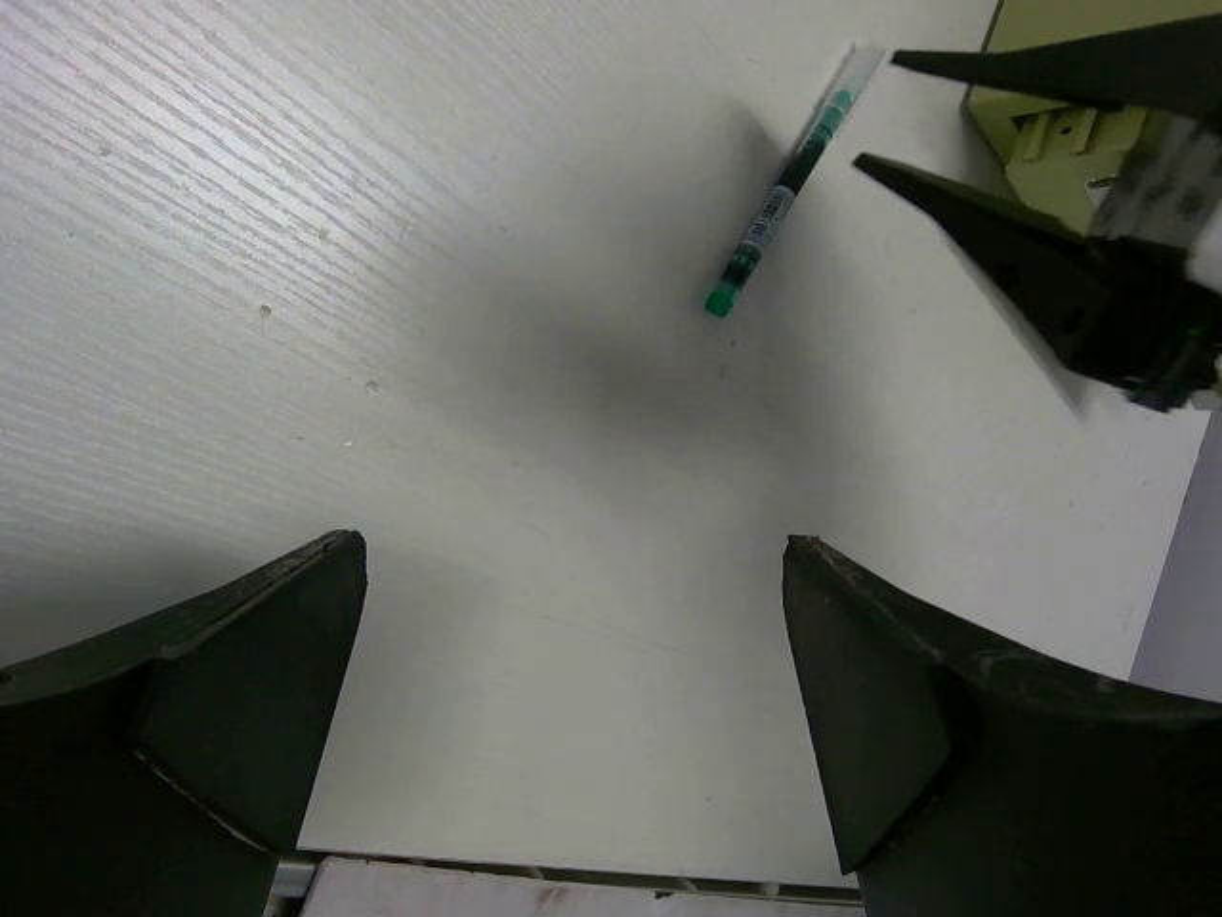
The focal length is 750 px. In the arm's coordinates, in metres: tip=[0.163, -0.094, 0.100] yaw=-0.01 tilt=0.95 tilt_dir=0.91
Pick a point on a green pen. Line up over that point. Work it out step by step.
Green pen: pixel (860, 65)
Spot straight below the gripper: (379, 481)
Gap right in the picture ~ 0.217 m
Gap up in the picture ~ 0.155 m
Picture right, in the arm's axes = (cos(yaw), sin(yaw)) = (cos(-0.01), sin(-0.01)) = (1.000, -0.010)
Picture up, in the arm's axes = (-sin(yaw), cos(yaw)) = (0.010, 1.000)
Move = gap right * picture right + gap up * picture up = 0.217 * (1.000, -0.010) + 0.155 * (0.010, 1.000) = (0.219, 0.153) m
New position = tip + move = (0.163, -0.094) + (0.219, 0.153) = (0.382, 0.059) m
Distance to move = sqrt(0.219**2 + 0.153**2) = 0.267 m
Lined up before the move (within 0.02 m)? 0.267 >= 0.02, so no
